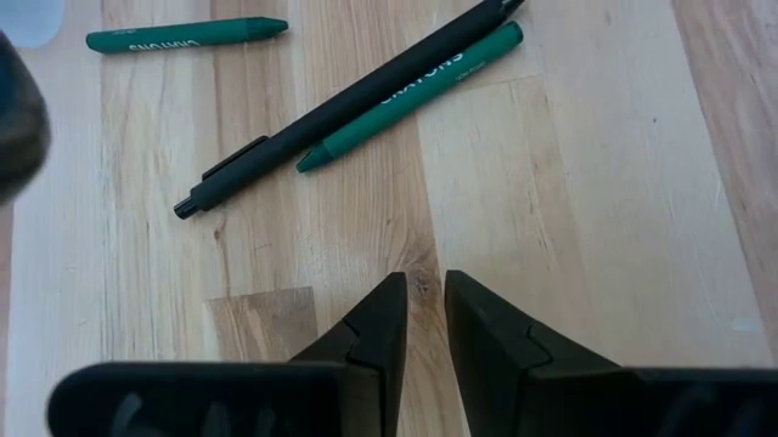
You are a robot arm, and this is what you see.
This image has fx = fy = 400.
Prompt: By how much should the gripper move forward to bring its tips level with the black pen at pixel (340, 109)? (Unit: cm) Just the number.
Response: 4.5

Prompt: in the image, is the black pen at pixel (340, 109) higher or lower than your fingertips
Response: higher

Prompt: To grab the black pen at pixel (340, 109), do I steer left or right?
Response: left

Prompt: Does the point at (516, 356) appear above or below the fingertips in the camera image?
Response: below

